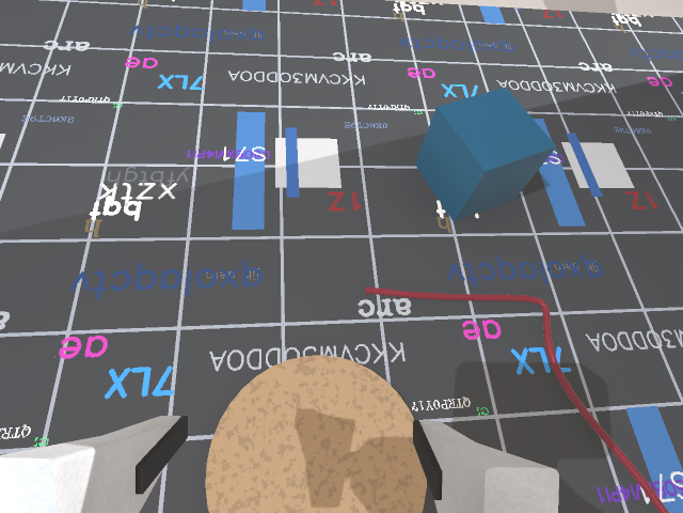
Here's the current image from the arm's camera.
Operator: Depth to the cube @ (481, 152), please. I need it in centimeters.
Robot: Looks like 23.3 centimetres.
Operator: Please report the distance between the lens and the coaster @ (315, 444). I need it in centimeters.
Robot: Roughly 19.9 centimetres from the viewpoint.
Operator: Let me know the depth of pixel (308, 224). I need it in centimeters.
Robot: That's 25.8 centimetres.
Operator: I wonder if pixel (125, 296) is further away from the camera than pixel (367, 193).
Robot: No.
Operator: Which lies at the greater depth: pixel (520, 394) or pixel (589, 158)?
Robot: The farther one is pixel (589, 158).
